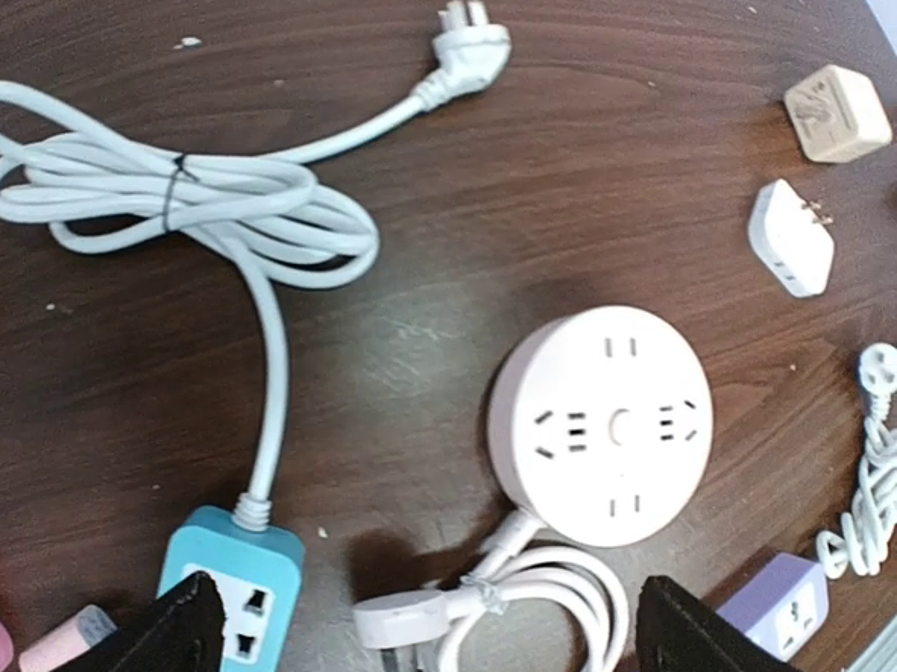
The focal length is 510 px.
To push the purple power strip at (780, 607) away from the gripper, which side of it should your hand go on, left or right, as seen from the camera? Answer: left
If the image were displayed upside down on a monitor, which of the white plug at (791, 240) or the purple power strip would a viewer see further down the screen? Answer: the white plug
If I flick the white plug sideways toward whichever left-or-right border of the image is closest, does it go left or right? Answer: right
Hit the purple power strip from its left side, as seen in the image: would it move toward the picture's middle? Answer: no
